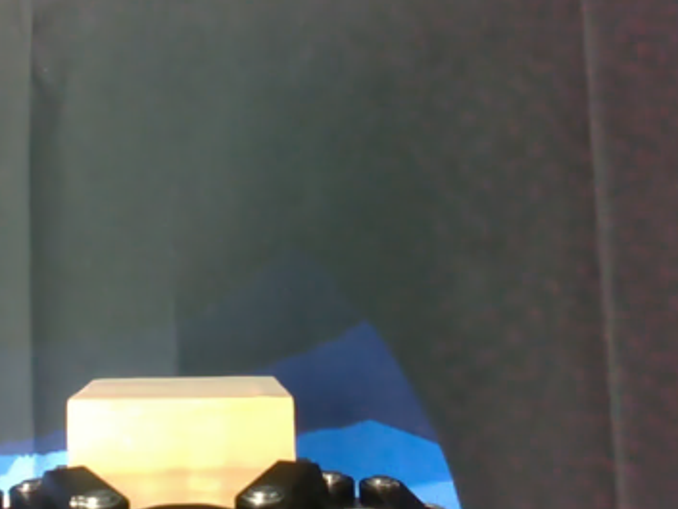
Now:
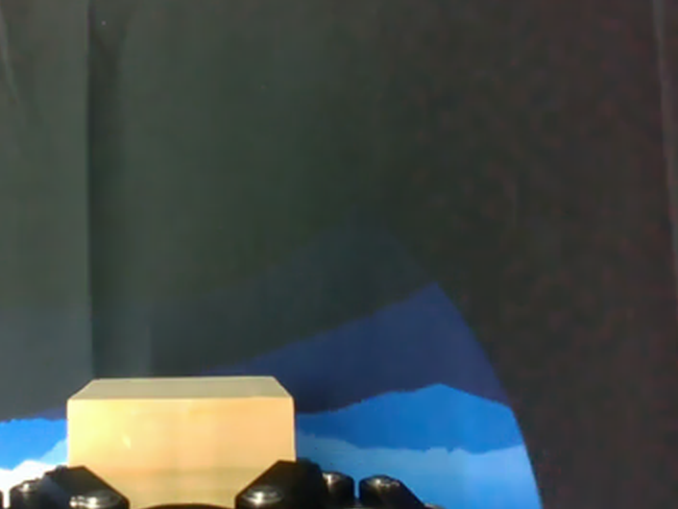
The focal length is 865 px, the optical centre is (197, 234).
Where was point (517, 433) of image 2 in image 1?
[444, 463]
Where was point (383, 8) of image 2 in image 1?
[315, 51]
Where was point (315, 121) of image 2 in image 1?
[249, 163]
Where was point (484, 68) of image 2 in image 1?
[414, 109]
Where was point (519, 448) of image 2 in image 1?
[445, 479]
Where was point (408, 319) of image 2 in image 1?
[339, 356]
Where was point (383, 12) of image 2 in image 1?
[315, 55]
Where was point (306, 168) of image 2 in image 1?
[240, 208]
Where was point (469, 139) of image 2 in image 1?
[399, 179]
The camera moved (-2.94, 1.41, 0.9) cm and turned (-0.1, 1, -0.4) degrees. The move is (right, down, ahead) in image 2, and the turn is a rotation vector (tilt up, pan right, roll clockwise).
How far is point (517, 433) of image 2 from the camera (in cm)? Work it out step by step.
Match in image 1: (444, 463)
Lens distortion: small
Corrected for the turn = (444, 463) rotated by (0.1, -1, 0.4) degrees = (426, 462)
Disparity in x = 426 - 517 = -91 px
Pixels from centre = 426 - 197 = 229 px
Depth = (focal length * move right - pixels from centre * move ahead) / disparity = (865 * (-2.94) - 229 * 0.9) / (-91) = (-2543.1 - 206.1) / (-91) = -2749.2 / (-91) = 30.2 cm
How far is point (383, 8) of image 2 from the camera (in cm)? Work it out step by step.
Match in image 1: (315, 51)
Lens distortion: small
Corrected for the turn = (315, 51) rotated by (0.1, -1, 0.4) degrees = (301, 51)
Disparity in x = 301 - 383 = -82 px
Pixels from centre = 301 - 197 = 104 px
Depth = (focal length * move right - pixels from centre * move ahead) / disparity = (865 * (-2.94) - 104 * 0.9) / (-82) = (-2543.1 - 93.6) / (-82) = -2636.7 / (-82) = 32.2 cm
